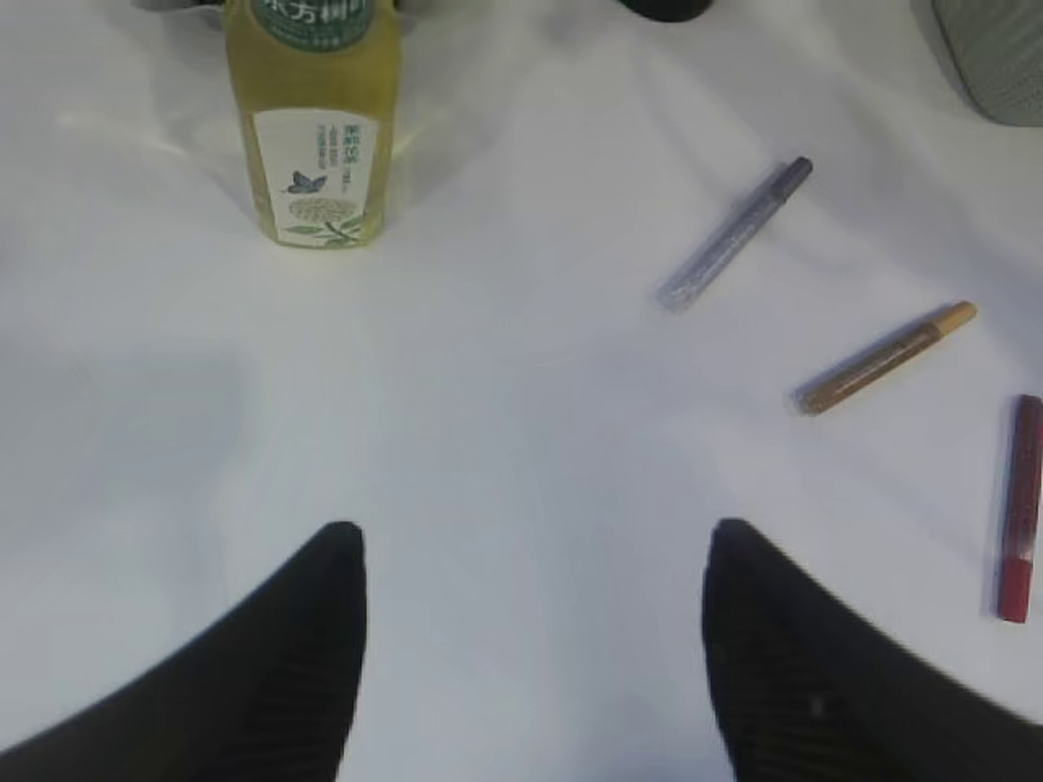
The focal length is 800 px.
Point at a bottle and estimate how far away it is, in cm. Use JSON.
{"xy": [315, 121], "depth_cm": 28.7}
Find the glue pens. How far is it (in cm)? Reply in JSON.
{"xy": [885, 357], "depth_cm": 44.8}
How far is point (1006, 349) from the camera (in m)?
0.481
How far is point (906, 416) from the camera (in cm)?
45.3
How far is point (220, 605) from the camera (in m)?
0.350
